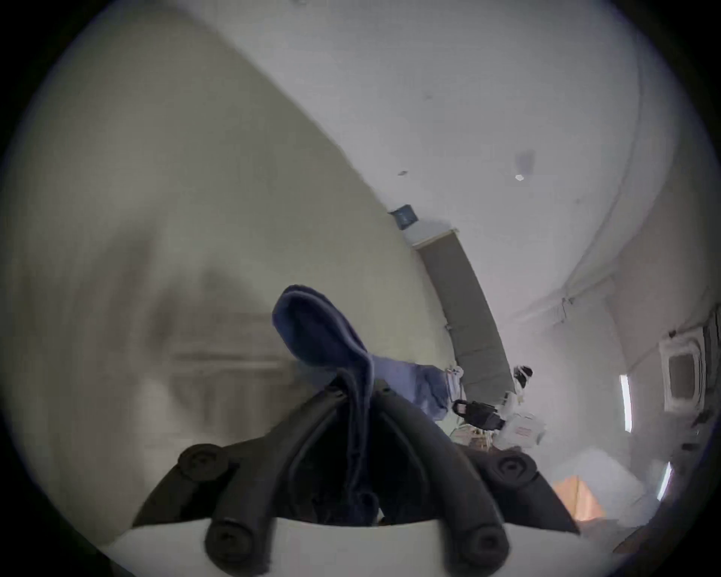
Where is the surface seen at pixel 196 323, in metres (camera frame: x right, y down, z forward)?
(-0.133, 0.028, 0.138)

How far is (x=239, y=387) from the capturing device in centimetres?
15.0

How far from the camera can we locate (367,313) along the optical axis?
16.32 inches

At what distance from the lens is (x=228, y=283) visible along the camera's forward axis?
17.8cm

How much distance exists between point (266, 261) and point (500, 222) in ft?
5.970

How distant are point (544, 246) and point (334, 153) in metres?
2.542

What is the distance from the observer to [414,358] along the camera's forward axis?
560mm

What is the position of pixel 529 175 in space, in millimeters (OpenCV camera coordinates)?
(1155, -784, 1019)

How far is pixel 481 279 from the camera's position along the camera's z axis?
2.292 meters

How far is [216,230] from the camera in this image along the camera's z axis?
0.180m

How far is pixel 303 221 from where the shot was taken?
332 millimetres

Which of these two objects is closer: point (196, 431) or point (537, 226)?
point (196, 431)

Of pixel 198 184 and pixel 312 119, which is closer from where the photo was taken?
pixel 198 184

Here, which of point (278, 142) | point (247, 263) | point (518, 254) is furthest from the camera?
point (518, 254)

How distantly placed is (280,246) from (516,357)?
598.8 cm

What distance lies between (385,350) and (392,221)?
82.2 centimetres

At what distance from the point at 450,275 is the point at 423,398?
0.963 m

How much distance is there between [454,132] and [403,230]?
0.735 meters

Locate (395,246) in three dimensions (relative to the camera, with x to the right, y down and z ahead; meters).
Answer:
(0.148, -0.179, 0.880)

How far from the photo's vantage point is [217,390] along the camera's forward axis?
132 millimetres

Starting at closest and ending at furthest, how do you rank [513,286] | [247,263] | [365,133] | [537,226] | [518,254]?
[247,263] → [365,133] → [537,226] → [518,254] → [513,286]

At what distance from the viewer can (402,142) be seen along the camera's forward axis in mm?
847

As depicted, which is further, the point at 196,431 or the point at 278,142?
the point at 278,142
